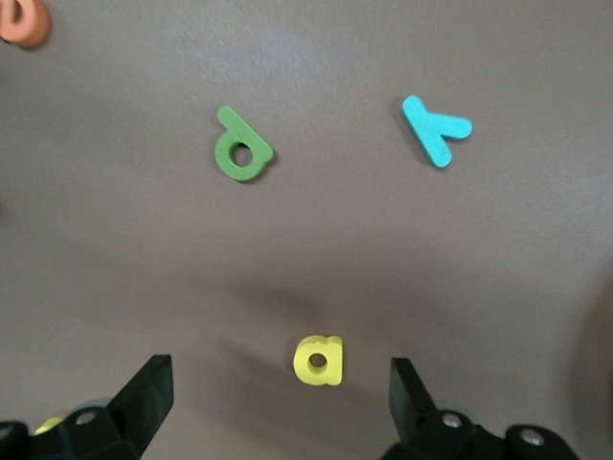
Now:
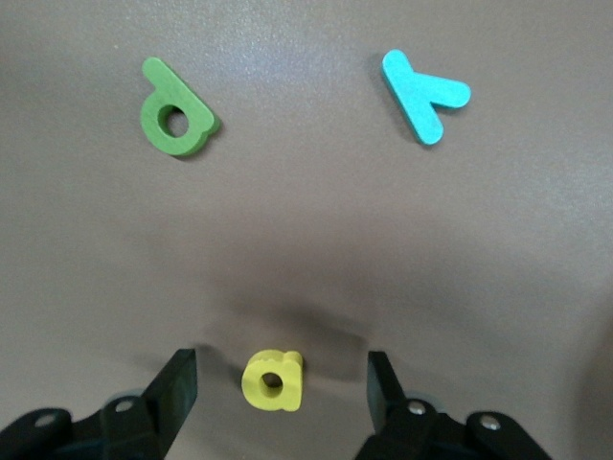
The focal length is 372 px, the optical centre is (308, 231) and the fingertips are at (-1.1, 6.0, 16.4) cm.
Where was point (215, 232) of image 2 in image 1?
[271, 240]
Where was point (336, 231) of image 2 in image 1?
[367, 238]
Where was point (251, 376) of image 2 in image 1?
[301, 356]
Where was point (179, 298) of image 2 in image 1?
[242, 295]
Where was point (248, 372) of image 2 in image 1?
[298, 353]
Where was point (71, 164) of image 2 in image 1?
[156, 189]
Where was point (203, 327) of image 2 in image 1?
[261, 318]
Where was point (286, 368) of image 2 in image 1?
[330, 349]
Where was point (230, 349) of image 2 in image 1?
[283, 335]
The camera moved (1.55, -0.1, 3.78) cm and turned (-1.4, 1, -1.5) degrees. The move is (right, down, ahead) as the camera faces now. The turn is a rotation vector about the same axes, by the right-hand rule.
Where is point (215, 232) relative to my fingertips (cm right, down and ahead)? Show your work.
In image 1: (271, 240)
Lens distortion: small
Without the rotation = (271, 240) rotated by (1.4, -1, 1.5) degrees = (264, 230)
Parallax in x = 264 − 215 = 49 px
Pixels from centre = 264 − 308 = -44 px
Depth = (focal length × move right − pixels from centre × move ahead) ÷ parallax = (372 × 1.55 − (-44) × 3.78) ÷ 49 = (576.6 − (-166.32)) ÷ 49 = 742.92 ÷ 49 = 15.2 cm
Right of the camera = (x − centre x) × depth ÷ focal length = (215 − 308) × 15.2 ÷ 372 = -3.8 cm
Down from the camera = (y − centre y) × depth ÷ focal length = (232 − 231) × 15.2 ÷ 372 = 0.0 cm
Offset = (right, down, depth) − fingertips = (-3.8, 0.0, 15.2) − (-1.1, 6.0, 16.4) = (-2.7, -6.0, -1.2) cm
Between the fingers? no
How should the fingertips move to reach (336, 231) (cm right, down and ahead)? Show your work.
In image 1: (367, 238)
Lens distortion: small
Without the rotation = (367, 238) rotated by (1.4, -1, 1.5) degrees = (360, 230)
Parallax in x = 360 − 336 = 24 px
Pixels from centre = 360 − 308 = 52 px
Depth = (focal length × move right − pixels from centre × move ahead) ÷ parallax = (372 × 1.55 − 52 × 3.78) ÷ 24 = (576.6 − 196.56) ÷ 24 = 380.04 ÷ 24 = 15.8 cm
Right of the camera = (x − centre x) × depth ÷ focal length = (336 − 308) × 15.8 ÷ 372 = 1.2 cm
Down from the camera = (y − centre y) × depth ÷ focal length = (231 − 231) × 15.8 ÷ 372 = 0.0 cm
Offset = (right, down, depth) − fingertips = (1.2, 0.0, 15.8) − (-1.1, 6.0, 16.4) = (2.3, -6.0, -0.6) cm
Between the fingers? no
